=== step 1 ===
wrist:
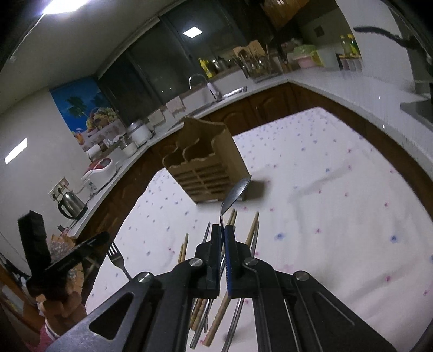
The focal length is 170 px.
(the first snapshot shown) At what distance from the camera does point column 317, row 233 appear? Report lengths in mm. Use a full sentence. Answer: Looking through the camera, point column 317, row 233 is about 200 mm away.
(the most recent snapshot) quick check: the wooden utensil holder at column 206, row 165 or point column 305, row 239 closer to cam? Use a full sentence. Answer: From the camera's viewpoint, the closer of the wooden utensil holder at column 206, row 165 and point column 305, row 239 is point column 305, row 239.
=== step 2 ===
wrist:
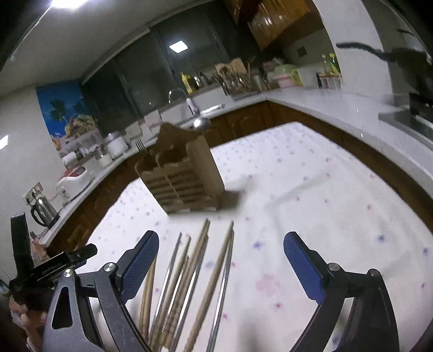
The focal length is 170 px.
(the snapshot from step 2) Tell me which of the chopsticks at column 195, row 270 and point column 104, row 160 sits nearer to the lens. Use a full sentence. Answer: For the chopsticks at column 195, row 270 versus point column 104, row 160, closer to the camera is the chopsticks at column 195, row 270.
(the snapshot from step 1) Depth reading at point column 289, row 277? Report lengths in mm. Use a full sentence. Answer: In camera coordinates, point column 289, row 277 has a depth of 67 mm.
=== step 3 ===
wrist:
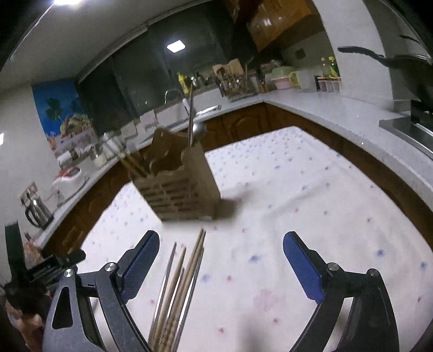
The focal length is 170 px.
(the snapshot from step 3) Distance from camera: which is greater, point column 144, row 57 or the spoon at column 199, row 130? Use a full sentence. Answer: Out of point column 144, row 57 and the spoon at column 199, row 130, the one further from the camera is point column 144, row 57.
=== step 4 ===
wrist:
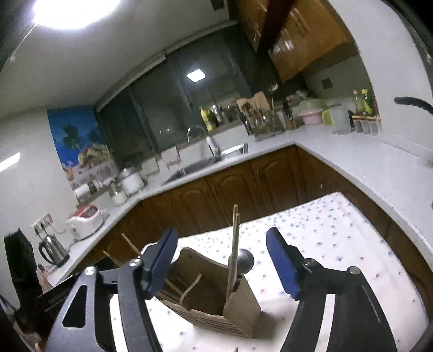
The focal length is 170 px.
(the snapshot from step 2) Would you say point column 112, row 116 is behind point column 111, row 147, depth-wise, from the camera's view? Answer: Yep.
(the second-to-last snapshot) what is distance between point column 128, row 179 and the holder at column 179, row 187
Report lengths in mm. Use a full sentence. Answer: As the crow flies, point column 128, row 179 to the holder at column 179, row 187 is 1493 mm.
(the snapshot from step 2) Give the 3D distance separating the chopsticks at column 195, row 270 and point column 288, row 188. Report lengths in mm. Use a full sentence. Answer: The distance separating the chopsticks at column 195, row 270 and point column 288, row 188 is roughly 209 mm.
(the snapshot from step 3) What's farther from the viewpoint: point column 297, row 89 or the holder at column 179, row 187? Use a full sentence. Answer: Of point column 297, row 89 and the holder at column 179, row 187, the one farther from the camera is point column 297, row 89.
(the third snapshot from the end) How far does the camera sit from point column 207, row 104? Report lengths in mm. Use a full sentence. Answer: From the look of it, point column 207, row 104 is 1645 mm from the camera.
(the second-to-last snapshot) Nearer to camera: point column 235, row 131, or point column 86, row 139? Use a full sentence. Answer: Measured from the camera, the closer of point column 235, row 131 and point column 86, row 139 is point column 235, row 131.
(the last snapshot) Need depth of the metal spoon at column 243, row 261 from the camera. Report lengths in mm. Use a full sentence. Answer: Looking through the camera, the metal spoon at column 243, row 261 is about 202 mm away.
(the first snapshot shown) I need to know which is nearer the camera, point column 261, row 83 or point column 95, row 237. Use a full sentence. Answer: Checking point column 261, row 83 against point column 95, row 237, the one with less depth is point column 95, row 237.
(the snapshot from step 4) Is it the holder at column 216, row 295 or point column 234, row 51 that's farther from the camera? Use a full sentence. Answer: As for the holder at column 216, row 295 and point column 234, row 51, the farther away is point column 234, row 51.
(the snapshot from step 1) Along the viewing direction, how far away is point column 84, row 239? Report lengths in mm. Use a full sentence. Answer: Measured from the camera, point column 84, row 239 is 759 mm away.
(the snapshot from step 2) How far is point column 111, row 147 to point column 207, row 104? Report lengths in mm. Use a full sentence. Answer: The distance from point column 111, row 147 to point column 207, row 104 is 1180 mm.
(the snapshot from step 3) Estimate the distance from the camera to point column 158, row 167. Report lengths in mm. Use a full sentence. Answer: Along the camera's viewing axis, point column 158, row 167 is 284 mm out.
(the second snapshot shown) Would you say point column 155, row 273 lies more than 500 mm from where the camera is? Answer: Nope.
